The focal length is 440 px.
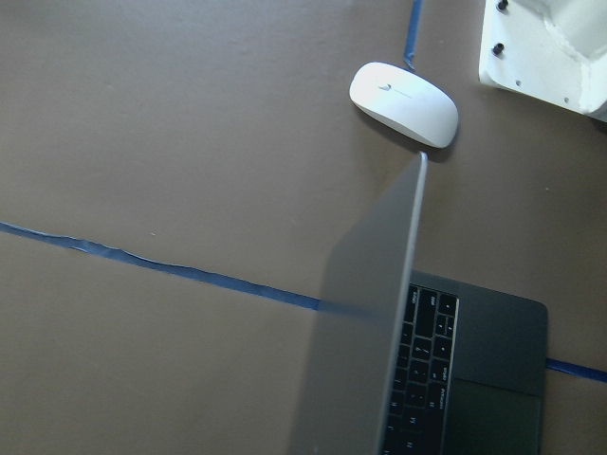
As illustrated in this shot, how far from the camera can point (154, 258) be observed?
0.357 m

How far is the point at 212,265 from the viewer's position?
1.198 feet

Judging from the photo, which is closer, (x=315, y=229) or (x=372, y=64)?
(x=315, y=229)

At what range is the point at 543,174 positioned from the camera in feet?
1.499

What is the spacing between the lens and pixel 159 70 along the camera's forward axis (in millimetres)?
396

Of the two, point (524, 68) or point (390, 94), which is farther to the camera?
point (524, 68)

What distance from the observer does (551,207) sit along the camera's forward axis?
449 millimetres

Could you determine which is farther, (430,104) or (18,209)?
(430,104)

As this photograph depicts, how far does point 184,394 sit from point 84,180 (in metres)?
0.189

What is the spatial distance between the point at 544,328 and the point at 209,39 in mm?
411

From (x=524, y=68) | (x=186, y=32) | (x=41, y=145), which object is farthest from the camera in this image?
(x=524, y=68)

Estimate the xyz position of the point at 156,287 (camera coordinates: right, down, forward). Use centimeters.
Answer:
(-11.7, 4.6, 35.2)

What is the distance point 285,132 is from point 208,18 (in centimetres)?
13.4

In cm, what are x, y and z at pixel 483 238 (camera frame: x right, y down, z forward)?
(17.2, 0.8, 42.4)

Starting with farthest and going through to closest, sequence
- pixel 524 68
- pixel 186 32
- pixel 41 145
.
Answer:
pixel 524 68
pixel 186 32
pixel 41 145

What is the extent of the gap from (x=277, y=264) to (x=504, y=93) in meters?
0.310

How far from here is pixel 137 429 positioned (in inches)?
12.82

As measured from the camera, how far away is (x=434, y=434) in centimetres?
35.5

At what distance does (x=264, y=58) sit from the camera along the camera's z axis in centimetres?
42.2

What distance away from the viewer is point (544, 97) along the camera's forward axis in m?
0.476

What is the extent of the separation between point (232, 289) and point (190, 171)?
10.9cm

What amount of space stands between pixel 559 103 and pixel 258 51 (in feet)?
1.075

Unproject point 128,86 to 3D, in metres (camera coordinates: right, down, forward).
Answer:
(-0.154, -0.126, 0.386)
